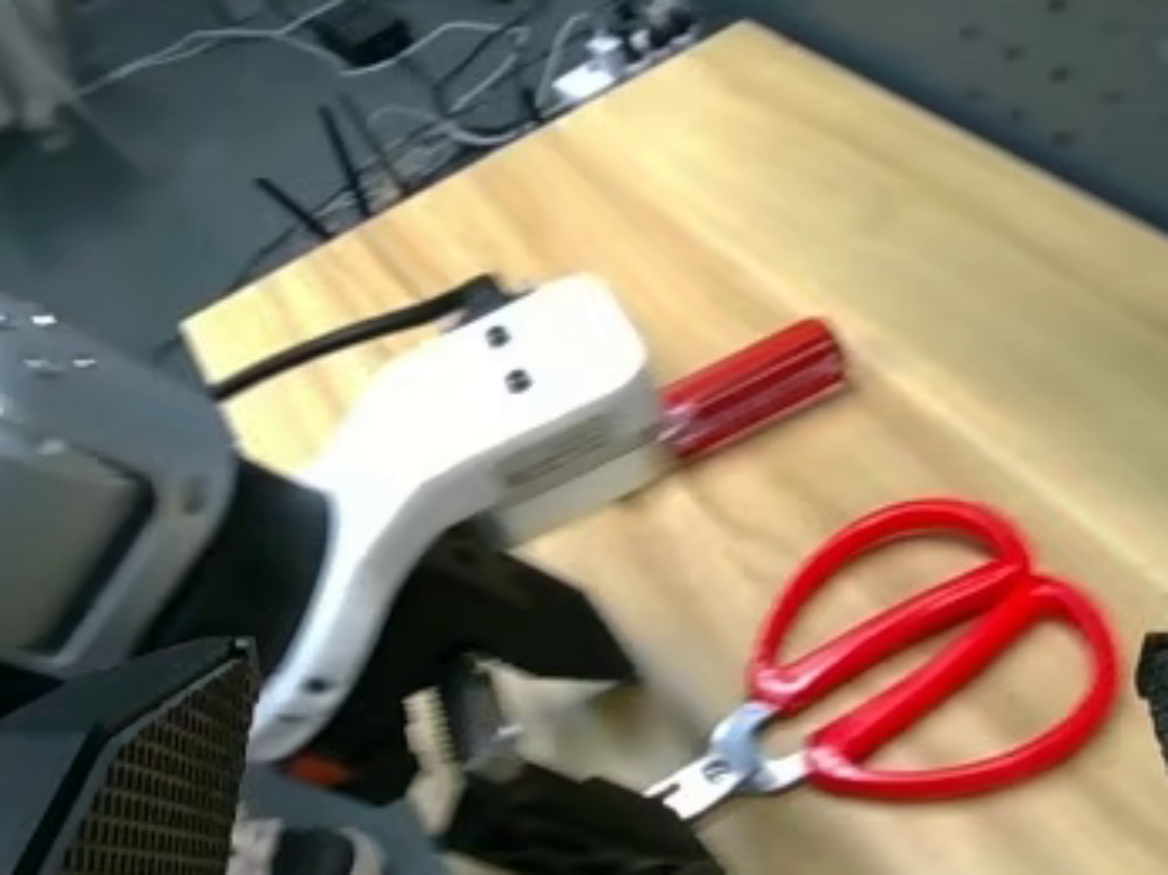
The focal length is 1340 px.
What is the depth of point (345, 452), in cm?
26.7
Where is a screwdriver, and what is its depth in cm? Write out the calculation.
Pixel: (748, 378)
Edge pixels: (735, 354), (770, 427)
Apparent size = √((770 - 735)² + (427 - 354)²) = 81 px
Physical size ≈ 2.5 cm
Depth = focal length · physical size / apparent size = 1340 · 2.5 / 81 = 41.4 cm
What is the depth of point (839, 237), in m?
0.470
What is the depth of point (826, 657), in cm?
34.1
